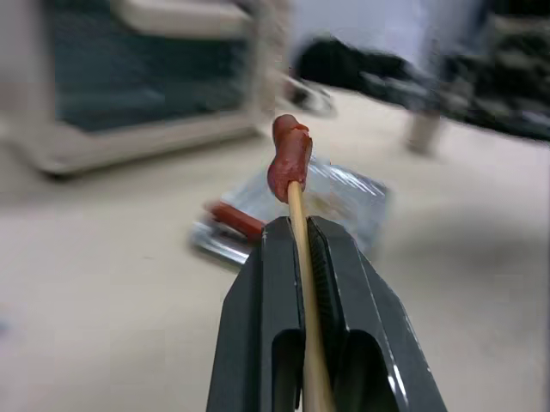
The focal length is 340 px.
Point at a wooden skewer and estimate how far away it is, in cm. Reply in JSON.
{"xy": [318, 392], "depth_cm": 6.3}
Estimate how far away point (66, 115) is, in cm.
30.8
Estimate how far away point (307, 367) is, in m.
0.07
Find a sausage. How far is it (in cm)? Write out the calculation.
Location: (293, 142)
Edge pixels: (275, 157), (308, 161)
Size in the image = sqrt((308 - 275)**2 + (161 - 157)**2) = 33 px
Physical size ~ 1.4 cm
Depth = focal length * physical size / size in the image = 340 * 1.4 / 33 = 14.4 cm
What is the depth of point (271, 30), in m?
0.42
